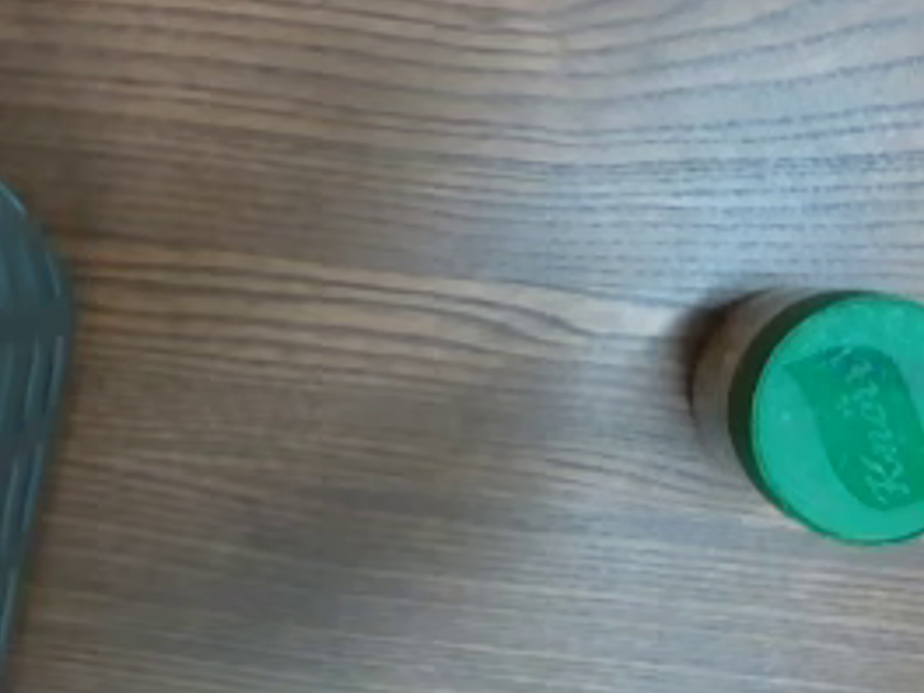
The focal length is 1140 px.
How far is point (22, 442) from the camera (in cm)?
31.4
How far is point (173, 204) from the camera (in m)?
0.364
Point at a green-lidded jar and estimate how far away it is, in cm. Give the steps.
Pixel: (845, 393)
Edges: (791, 517), (900, 298)
Size in the image = √((900 - 791)² + (517 - 298)²) = 245 px
Real size ≈ 6.3 cm
Distance from the camera = focal length · real size / size in the image = 1140 · 6.3 / 245 = 29.3 cm
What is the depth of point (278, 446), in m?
0.369
